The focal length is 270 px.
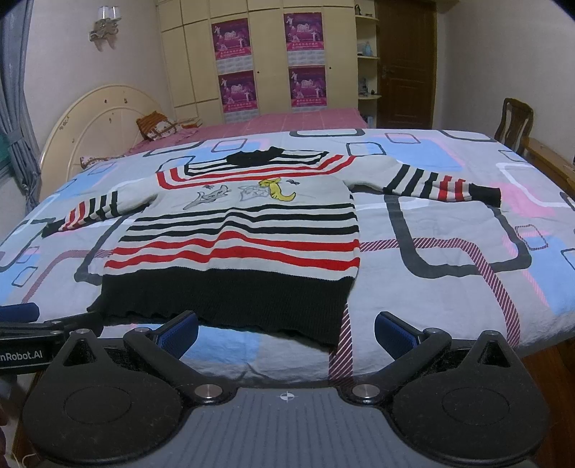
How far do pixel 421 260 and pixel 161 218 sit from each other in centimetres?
48.4

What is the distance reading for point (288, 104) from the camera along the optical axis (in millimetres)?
2713

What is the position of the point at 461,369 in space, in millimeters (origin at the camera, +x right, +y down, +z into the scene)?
(47, 33, 57)

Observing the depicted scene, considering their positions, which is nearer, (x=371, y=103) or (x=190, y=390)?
(x=190, y=390)

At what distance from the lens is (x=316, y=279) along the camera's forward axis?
34.2 cm

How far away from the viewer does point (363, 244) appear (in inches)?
15.55

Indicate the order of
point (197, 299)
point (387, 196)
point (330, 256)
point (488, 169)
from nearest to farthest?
point (197, 299)
point (330, 256)
point (387, 196)
point (488, 169)

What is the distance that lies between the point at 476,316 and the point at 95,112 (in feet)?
7.49

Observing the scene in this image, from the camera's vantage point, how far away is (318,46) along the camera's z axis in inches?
89.40

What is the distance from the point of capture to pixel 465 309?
0.924 ft

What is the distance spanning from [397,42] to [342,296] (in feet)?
12.14

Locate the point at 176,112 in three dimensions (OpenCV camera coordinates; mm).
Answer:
(-1357, -1635, 2703)

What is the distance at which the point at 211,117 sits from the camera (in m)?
2.78

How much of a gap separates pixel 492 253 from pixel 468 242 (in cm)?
4.9

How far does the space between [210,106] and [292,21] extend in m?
1.35

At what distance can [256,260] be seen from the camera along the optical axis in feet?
1.22

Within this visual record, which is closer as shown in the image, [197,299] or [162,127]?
[197,299]

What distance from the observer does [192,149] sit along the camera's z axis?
34.24 inches

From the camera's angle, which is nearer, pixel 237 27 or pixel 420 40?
pixel 237 27

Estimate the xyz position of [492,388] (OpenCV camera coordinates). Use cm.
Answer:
(5.1, 3.5, 4.6)

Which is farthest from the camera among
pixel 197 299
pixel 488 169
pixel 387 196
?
pixel 488 169

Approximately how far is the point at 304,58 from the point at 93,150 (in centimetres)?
227.1

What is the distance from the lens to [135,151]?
1855 mm
